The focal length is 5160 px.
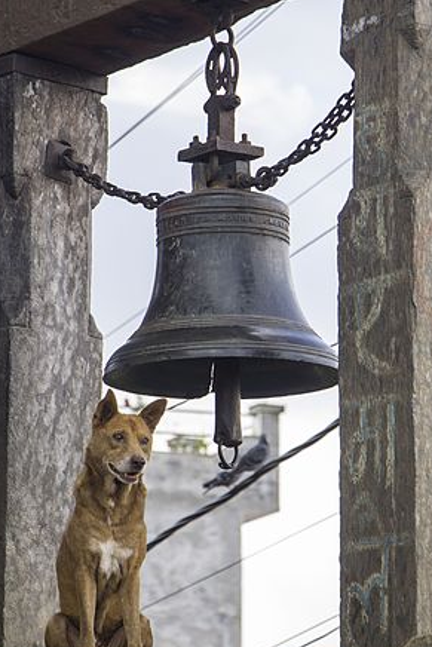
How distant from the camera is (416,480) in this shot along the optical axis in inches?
555

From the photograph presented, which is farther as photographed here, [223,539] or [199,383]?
[223,539]

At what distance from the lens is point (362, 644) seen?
14.2 meters

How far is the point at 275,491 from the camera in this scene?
5555 cm

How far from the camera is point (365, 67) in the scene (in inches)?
592

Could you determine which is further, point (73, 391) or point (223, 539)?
point (223, 539)

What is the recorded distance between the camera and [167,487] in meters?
54.2

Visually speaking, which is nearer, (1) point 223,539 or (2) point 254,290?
(2) point 254,290

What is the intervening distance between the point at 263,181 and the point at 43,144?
128 centimetres

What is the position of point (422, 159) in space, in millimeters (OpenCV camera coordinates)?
(586, -465, 14646)

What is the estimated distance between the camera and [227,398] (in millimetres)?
16534

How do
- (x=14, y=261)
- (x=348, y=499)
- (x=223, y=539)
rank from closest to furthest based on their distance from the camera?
(x=348, y=499)
(x=14, y=261)
(x=223, y=539)

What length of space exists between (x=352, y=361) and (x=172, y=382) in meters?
2.30

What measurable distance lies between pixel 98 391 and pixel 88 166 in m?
0.77

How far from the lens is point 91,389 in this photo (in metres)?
17.5

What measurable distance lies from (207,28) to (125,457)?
6.71 feet

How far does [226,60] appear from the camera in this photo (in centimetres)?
1681

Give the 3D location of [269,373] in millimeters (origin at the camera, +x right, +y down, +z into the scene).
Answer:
(177, 164, 17065)

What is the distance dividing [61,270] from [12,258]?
0.22 metres

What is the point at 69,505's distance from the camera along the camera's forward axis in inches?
672

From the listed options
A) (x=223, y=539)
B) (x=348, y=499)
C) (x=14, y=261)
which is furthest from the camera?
(x=223, y=539)

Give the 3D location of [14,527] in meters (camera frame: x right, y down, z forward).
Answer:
(-0.66, 0.66, 16.82)

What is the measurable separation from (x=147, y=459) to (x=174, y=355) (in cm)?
37
